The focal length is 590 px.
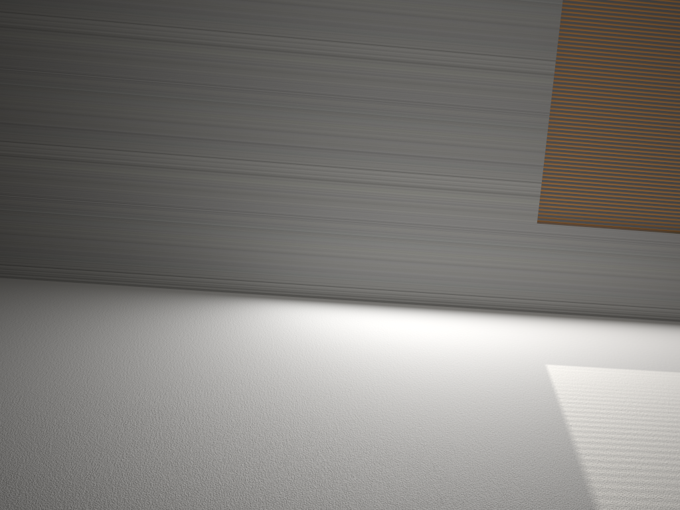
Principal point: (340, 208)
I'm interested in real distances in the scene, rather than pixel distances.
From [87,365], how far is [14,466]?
863 mm

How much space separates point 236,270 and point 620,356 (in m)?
2.57

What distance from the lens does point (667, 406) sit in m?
2.83

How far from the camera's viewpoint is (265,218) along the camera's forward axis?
4.20m

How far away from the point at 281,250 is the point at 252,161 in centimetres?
67

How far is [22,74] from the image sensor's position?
4.01m

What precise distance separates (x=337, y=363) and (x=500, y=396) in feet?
2.70

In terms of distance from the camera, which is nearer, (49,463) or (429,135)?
(49,463)

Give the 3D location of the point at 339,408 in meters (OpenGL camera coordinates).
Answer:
(0.00, -0.86, -2.53)

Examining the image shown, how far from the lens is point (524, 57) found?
4.15m

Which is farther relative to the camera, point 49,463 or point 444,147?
point 444,147

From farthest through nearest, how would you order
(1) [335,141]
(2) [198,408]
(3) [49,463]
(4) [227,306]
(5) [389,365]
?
(1) [335,141]
(4) [227,306]
(5) [389,365]
(2) [198,408]
(3) [49,463]

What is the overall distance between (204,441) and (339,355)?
1112 mm

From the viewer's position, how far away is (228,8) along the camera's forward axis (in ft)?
13.2

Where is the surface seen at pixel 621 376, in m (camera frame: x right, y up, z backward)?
(1.53, -0.91, -3.18)

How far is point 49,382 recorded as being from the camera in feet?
8.40

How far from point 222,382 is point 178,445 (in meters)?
0.58

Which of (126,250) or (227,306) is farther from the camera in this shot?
(126,250)

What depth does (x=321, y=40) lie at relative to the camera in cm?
408

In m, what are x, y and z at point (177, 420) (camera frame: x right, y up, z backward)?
(-0.64, -0.84, -2.31)

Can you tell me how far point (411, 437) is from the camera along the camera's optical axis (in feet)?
7.61

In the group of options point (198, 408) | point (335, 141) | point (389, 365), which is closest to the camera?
point (198, 408)

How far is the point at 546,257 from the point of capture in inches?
170
